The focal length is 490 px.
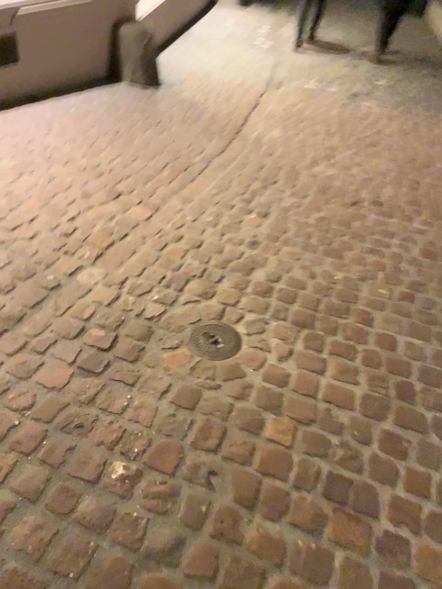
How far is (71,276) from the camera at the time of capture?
197 centimetres

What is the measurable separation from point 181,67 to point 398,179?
2.65 meters

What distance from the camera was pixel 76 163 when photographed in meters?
2.72

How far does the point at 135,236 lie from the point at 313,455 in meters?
1.29

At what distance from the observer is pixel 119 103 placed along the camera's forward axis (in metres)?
3.55

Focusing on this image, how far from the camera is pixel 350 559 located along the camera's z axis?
1.20m

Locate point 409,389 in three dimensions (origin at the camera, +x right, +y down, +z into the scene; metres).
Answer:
(0.66, 0.35, 1.68)

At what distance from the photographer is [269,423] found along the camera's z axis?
1.50m

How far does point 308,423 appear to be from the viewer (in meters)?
1.52

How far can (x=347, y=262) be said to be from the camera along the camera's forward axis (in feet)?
7.48

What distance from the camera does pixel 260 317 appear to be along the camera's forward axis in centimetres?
190

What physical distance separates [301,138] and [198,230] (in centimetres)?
160

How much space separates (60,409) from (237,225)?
1326 millimetres

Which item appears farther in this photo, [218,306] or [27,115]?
[27,115]

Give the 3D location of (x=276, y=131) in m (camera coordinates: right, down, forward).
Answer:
(0.42, -1.17, 3.61)

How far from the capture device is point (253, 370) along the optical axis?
5.48 ft

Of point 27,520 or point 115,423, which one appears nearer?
point 27,520

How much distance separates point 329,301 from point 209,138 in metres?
1.78

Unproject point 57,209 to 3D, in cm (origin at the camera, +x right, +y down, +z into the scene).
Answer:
(-78, -38, 233)

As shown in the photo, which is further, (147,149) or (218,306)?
(147,149)

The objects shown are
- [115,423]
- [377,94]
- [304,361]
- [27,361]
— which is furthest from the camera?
[377,94]

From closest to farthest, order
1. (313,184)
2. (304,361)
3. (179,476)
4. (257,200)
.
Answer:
(179,476) → (304,361) → (257,200) → (313,184)

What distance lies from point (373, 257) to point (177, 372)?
1.20 metres
